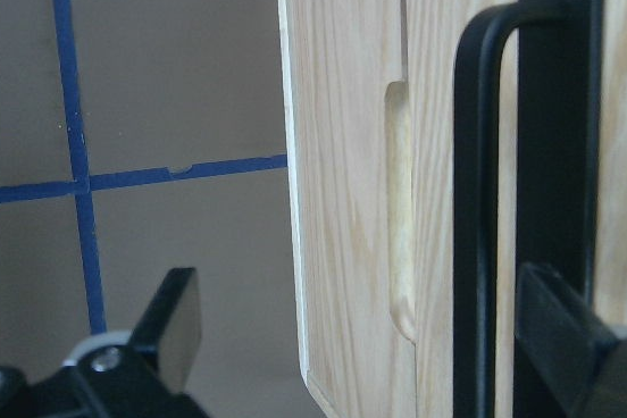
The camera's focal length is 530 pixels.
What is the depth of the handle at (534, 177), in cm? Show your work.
True size: about 3.8 cm
Edges: (454, 175), (596, 179)
Size in the image = sqrt((596 - 454)^2 + (179 - 175)^2) = 142 px
Depth = focal length * true size / size in the image = 530 * 3.8 / 142 = 14.2 cm
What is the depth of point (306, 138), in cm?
34.9
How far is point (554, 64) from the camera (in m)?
0.152
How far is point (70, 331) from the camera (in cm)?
34.3
